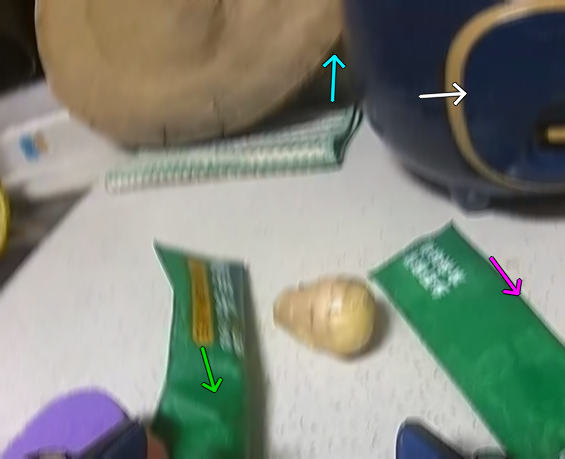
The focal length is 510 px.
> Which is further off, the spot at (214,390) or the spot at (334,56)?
The spot at (334,56).
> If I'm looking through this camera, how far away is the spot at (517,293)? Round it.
About 23cm.
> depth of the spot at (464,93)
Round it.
About 24cm.
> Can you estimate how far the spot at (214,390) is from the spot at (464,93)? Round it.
About 18cm.
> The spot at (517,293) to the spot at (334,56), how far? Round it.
About 27cm.
